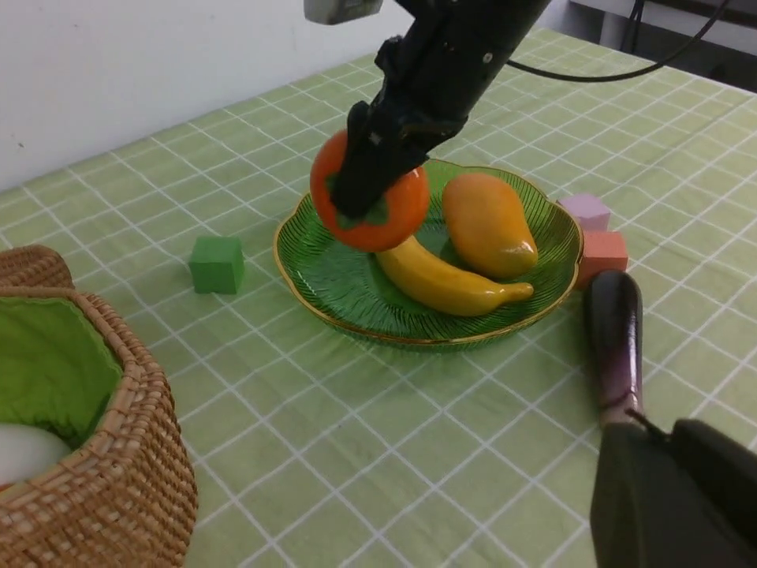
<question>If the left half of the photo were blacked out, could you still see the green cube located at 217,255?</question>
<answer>no</answer>
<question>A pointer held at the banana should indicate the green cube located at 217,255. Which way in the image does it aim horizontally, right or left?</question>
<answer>left</answer>
